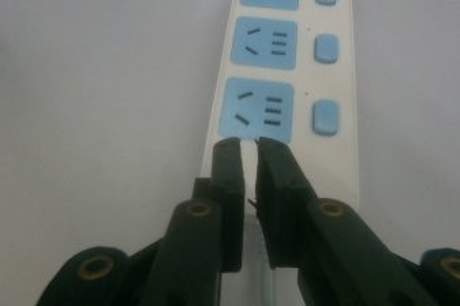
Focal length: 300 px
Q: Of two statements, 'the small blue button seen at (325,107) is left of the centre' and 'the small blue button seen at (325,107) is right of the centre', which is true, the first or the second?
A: the second
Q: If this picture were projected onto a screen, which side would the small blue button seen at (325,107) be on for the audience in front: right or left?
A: right
